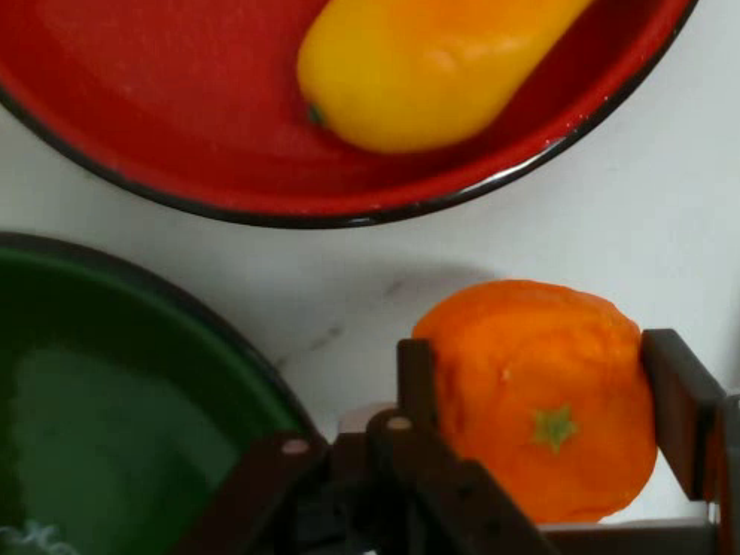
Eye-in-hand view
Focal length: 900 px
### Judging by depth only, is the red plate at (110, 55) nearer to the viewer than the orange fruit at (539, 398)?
no

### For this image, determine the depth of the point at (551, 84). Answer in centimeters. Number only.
26.0

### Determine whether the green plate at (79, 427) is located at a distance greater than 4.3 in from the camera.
yes

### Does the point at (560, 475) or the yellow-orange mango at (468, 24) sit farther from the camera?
yellow-orange mango at (468, 24)

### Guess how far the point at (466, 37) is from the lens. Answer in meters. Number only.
0.233

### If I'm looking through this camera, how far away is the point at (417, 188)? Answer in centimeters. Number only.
24.9

